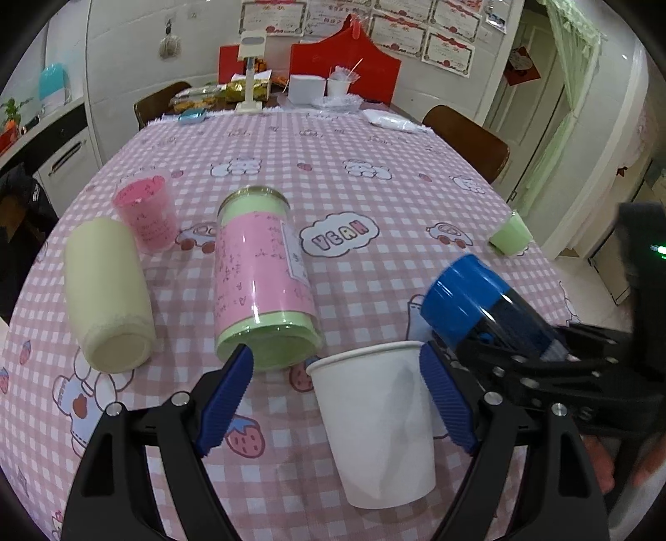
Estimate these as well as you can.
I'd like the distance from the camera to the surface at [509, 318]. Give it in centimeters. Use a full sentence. Looking through the camera, the surface at [509, 318] is about 13.3 centimeters away.
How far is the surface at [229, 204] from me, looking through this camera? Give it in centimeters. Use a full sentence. Along the camera's viewing axis, the surface at [229, 204] is 18.9 centimeters out.
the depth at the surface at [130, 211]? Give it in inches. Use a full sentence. Seen from the camera, the surface at [130, 211] lies at a depth of 6.6 inches.
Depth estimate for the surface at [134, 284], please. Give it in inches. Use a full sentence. Seen from the camera, the surface at [134, 284] lies at a depth of 5.4 inches.
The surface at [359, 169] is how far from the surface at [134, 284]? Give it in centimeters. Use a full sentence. distance from the surface at [134, 284] to the surface at [359, 169] is roughly 35.3 centimeters
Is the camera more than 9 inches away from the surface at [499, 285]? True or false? False.
